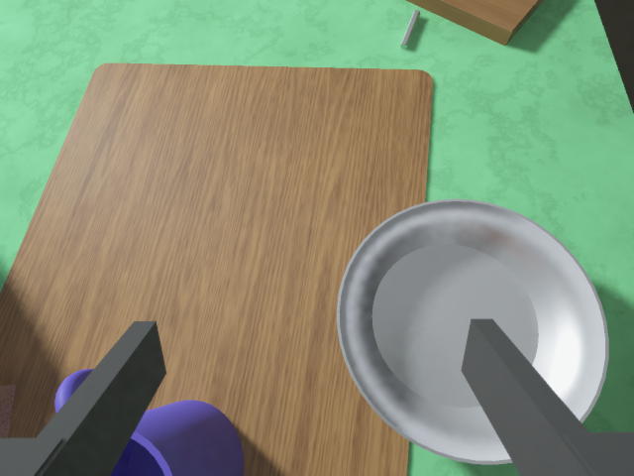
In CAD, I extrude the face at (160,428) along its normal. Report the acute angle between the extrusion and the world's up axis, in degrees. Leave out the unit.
90
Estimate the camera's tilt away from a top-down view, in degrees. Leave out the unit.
19
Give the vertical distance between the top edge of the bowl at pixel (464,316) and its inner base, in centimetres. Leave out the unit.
2.7
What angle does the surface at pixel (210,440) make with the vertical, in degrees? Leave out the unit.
0
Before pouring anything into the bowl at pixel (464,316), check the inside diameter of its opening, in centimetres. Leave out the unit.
13.7
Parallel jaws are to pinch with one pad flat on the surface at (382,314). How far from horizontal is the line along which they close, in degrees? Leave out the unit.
90
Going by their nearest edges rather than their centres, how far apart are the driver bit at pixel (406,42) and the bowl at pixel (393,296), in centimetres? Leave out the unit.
15.9
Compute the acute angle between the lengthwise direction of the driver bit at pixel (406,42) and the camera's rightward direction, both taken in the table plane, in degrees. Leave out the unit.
68
